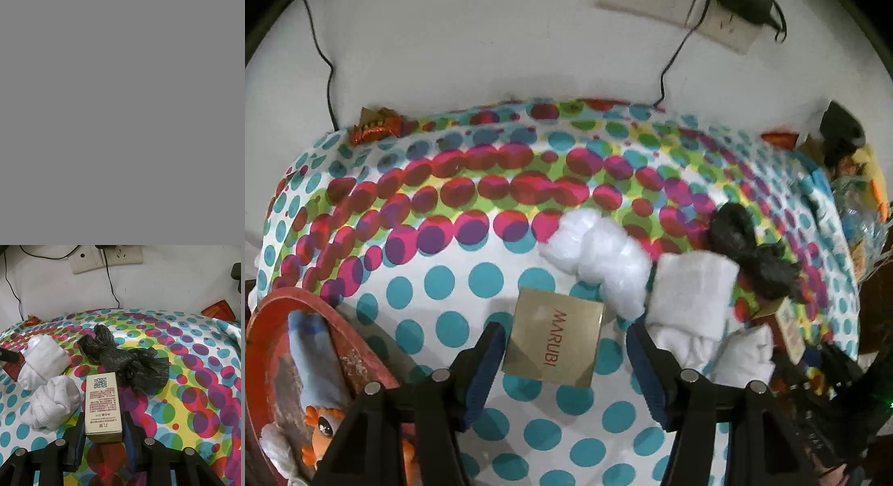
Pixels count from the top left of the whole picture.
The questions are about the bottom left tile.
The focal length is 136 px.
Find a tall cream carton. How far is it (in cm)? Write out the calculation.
Pixel: (103, 405)
Opposite edges: (85, 409), (119, 406)
Size in the image = √((119 − 85)² + (409 − 406)²) = 34 px
Real size ≈ 2.8 cm
Depth = focal length × real size ÷ size in the image = 136 × 2.8 ÷ 34 = 11.2 cm
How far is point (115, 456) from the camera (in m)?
0.107
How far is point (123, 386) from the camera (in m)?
0.151
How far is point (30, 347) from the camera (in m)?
0.210
